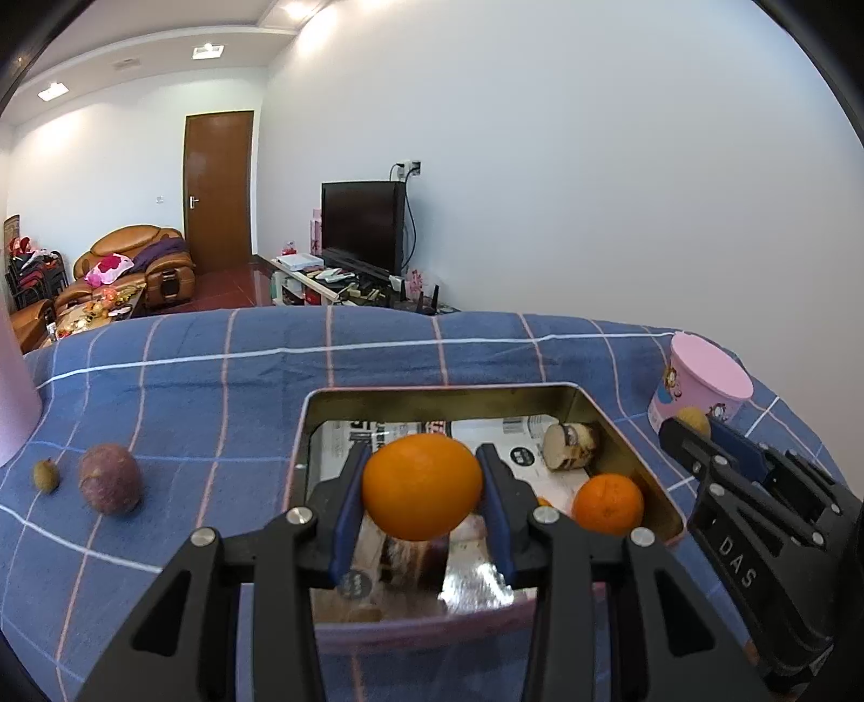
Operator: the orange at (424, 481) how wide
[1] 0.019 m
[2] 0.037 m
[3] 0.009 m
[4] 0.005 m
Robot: 2
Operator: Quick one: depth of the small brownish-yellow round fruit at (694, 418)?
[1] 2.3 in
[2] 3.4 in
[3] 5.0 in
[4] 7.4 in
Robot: 3
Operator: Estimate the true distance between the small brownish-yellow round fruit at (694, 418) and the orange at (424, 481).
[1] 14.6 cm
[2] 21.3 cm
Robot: 1
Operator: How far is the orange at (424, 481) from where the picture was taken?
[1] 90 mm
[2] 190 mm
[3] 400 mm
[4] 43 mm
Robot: 1
